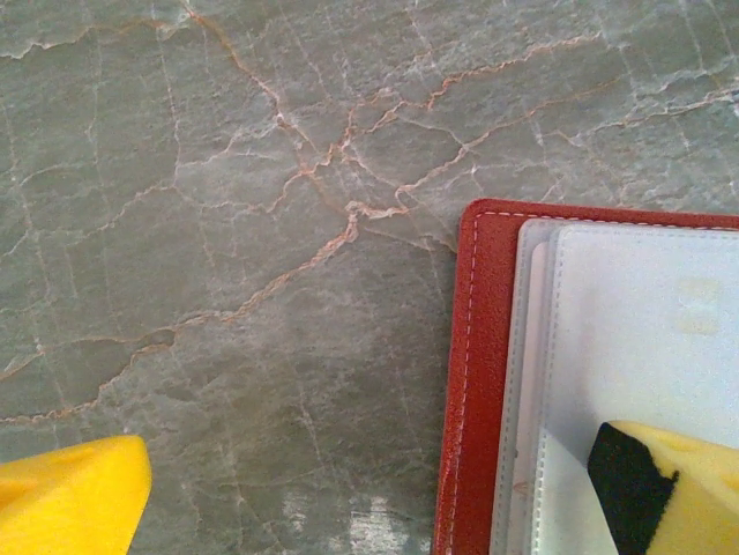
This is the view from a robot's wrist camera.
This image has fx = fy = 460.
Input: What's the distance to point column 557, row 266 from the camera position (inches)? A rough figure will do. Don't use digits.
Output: Four inches
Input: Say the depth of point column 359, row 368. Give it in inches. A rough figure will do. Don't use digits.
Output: Four inches
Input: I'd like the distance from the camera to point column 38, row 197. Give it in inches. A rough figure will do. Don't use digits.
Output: Five inches
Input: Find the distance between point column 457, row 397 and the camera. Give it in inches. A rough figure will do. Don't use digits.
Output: Four inches
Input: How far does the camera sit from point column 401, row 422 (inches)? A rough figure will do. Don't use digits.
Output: Four inches
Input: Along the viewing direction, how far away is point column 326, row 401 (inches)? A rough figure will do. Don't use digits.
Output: Four inches
